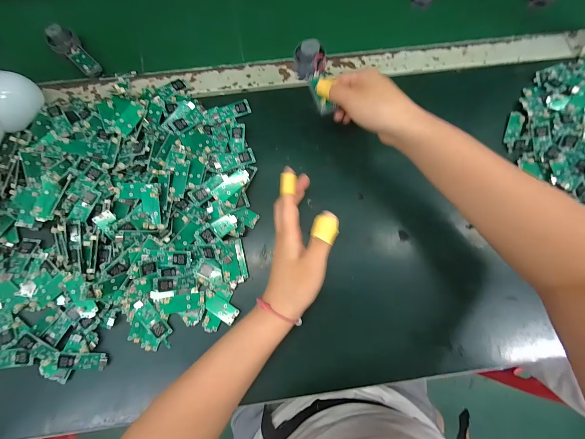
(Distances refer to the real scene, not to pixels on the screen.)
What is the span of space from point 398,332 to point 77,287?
0.369 meters

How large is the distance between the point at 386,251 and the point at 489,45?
359 mm

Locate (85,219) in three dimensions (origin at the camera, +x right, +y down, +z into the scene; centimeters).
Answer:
(-25.0, 0.0, 30.5)

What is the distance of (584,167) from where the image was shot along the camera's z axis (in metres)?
0.316

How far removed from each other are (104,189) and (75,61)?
0.204 m

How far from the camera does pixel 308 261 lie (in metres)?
0.234

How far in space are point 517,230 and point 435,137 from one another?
114 mm

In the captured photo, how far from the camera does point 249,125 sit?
34.7 cm

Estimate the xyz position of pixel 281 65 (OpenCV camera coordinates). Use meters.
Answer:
(-0.017, -0.226, 0.372)

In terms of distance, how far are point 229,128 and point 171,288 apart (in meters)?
0.215

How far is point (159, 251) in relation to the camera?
0.293 meters

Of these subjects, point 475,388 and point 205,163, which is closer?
point 205,163

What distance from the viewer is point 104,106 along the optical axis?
330 mm

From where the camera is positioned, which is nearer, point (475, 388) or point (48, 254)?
point (48, 254)

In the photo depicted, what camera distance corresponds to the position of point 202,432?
9.13 inches

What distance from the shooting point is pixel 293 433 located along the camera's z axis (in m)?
0.321

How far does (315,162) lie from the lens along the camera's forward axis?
34.2cm

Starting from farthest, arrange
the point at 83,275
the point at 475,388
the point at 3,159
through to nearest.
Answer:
1. the point at 475,388
2. the point at 3,159
3. the point at 83,275

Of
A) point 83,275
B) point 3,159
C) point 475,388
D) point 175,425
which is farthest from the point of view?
point 475,388

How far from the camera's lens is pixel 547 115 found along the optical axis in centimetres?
33.9

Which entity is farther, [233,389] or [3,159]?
[3,159]

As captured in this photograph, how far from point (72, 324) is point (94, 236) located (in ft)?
0.339

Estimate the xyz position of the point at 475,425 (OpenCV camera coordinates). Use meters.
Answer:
(0.653, 0.735, 0.899)
